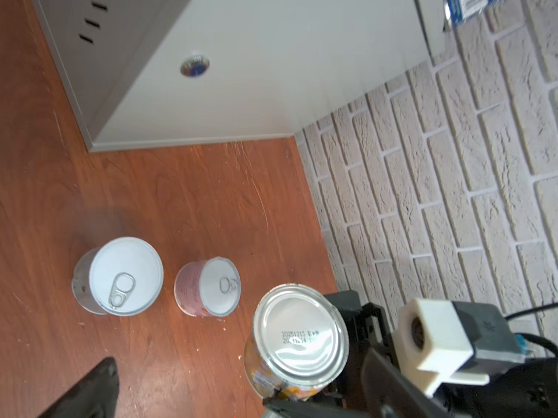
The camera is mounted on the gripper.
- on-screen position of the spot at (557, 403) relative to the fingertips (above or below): below
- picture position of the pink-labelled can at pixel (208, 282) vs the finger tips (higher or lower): higher
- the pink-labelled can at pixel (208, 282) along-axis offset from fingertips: 201mm
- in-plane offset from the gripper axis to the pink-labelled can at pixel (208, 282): 42mm left, then 123mm down
